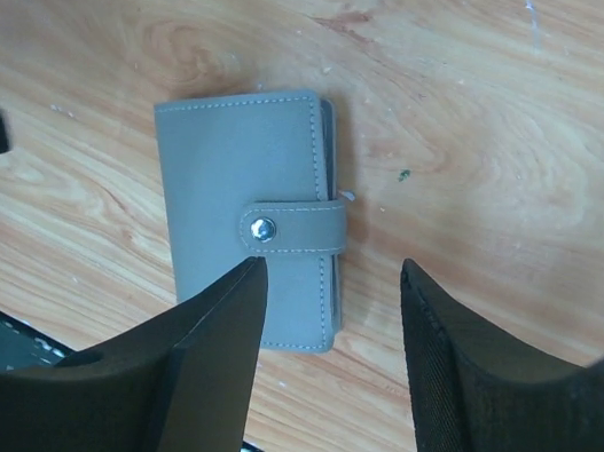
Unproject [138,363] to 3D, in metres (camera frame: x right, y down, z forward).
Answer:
(-0.023, 0.020, 0.074)

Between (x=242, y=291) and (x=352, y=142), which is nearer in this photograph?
(x=242, y=291)

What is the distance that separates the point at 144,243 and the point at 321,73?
118 mm

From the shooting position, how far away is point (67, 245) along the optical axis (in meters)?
0.261

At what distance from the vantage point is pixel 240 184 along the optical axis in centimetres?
20.0

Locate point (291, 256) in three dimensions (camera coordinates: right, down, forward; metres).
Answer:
(-0.004, 0.012, 0.195)

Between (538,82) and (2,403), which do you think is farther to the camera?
(538,82)

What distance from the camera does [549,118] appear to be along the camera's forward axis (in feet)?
0.592

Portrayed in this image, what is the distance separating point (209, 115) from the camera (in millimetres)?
198

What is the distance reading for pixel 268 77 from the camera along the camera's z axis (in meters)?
0.211

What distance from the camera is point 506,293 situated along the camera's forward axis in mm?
200

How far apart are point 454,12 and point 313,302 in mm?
126

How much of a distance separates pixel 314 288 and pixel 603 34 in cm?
14.5

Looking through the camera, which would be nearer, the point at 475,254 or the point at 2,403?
the point at 2,403

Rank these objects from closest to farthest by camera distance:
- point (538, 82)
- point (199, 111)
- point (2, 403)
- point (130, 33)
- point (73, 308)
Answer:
point (2, 403), point (538, 82), point (199, 111), point (130, 33), point (73, 308)

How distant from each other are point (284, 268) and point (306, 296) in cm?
1.4

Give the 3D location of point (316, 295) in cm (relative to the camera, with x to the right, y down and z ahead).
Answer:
(0.6, 2.7, 19.6)

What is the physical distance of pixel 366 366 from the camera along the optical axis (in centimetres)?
22.5

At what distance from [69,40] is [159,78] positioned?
49mm

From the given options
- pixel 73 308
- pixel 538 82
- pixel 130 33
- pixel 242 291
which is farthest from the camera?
pixel 73 308

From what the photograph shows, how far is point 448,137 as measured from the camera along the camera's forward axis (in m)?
0.194

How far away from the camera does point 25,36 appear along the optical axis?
0.795 ft

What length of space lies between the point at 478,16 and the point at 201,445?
0.566 feet
